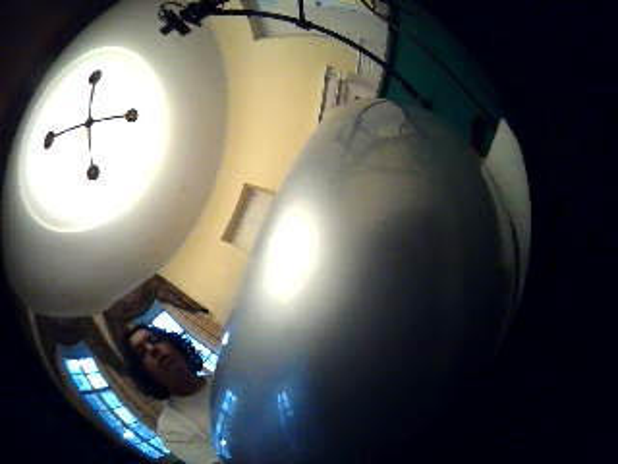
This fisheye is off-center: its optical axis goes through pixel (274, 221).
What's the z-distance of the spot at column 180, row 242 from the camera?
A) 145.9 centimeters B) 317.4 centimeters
B
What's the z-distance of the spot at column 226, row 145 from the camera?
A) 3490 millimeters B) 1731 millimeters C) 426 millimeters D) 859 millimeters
A
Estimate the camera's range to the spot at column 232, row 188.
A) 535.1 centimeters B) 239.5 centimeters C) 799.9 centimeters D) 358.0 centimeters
D
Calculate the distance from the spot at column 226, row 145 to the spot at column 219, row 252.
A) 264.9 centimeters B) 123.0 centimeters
A
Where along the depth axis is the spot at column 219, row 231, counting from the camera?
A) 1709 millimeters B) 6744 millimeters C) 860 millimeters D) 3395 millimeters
D
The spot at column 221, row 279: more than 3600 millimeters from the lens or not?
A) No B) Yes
A
